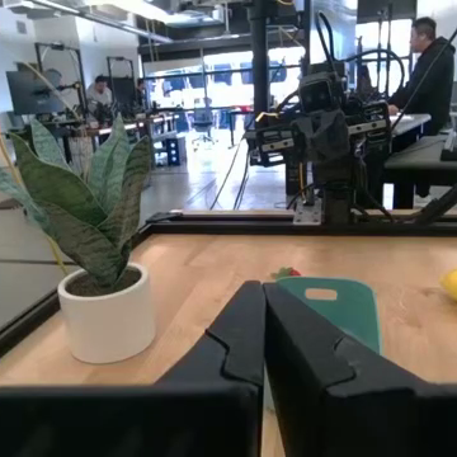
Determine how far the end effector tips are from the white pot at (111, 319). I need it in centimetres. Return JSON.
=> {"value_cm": 32.1}
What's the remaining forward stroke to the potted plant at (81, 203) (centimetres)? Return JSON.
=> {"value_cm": 25.3}
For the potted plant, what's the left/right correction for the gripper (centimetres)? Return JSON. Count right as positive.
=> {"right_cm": -14.0}
